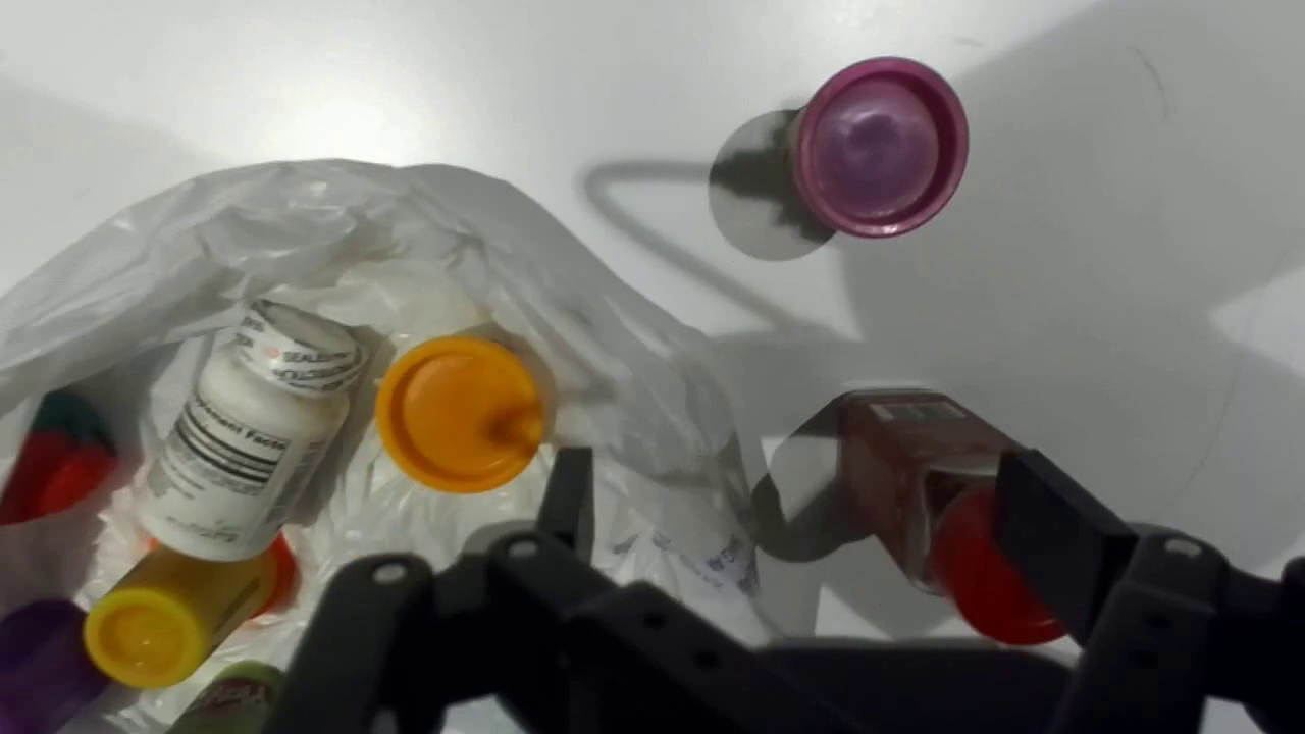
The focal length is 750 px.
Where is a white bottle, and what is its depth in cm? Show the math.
Position in the image: (265, 411)
Endpoints: (187, 554), (316, 316)
Span in pixels = √((316 - 187)² + (554 - 316)²) = 271 px
True span ≈ 8.8 cm
Depth = focal length · true span / span in pixels = 750 · 8.8 / 271 = 24.4 cm
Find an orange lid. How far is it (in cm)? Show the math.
Position in the image: (460, 411)
Endpoints: (376, 414), (542, 414)
Span in pixels = 542 - 376 = 166 px
True span ≈ 5.0 cm
Depth = focal length · true span / span in pixels = 750 · 5.0 / 166 = 22.6 cm
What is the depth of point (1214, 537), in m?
0.325
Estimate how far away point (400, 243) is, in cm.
21.2
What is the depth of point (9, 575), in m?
0.288
